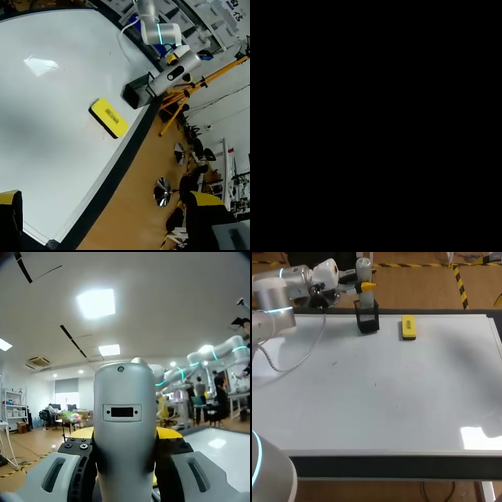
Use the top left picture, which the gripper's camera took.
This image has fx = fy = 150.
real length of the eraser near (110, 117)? 114 millimeters
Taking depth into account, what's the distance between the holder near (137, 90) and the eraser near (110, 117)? 141 millimeters
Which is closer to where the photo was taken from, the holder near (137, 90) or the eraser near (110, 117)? the eraser
